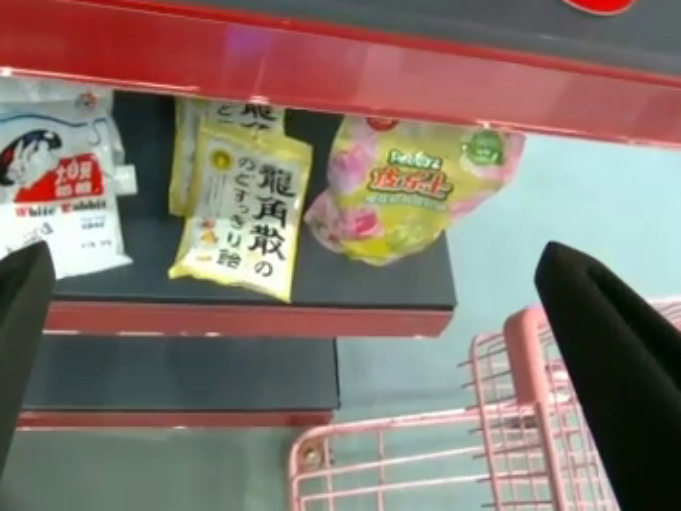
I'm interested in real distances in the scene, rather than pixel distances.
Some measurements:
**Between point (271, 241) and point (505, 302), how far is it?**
859 mm.

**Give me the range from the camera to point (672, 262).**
1617 mm.

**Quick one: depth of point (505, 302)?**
1415 mm.

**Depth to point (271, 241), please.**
675 mm.

